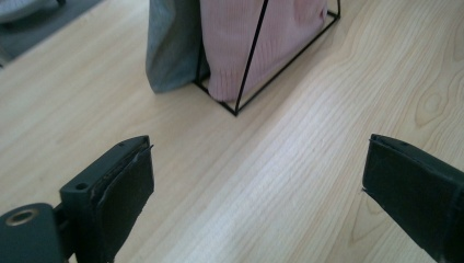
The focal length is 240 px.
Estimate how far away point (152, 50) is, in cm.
22.5
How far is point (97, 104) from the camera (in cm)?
28.5
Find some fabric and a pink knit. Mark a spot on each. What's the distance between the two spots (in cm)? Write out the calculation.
Fabric: pixel (174, 25), depth ≈ 21.0 cm
Pink knit: pixel (296, 16), depth ≈ 24.1 cm
Offset in the image plane ≈ 11.9 cm
Depth offset = 24.1 - 21.0 = 3.1 cm
Distance = √(offset in the image plane² + depth offset²) = √(11.9² + 3.1²) = 12.3 cm
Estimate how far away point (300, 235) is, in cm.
19.3
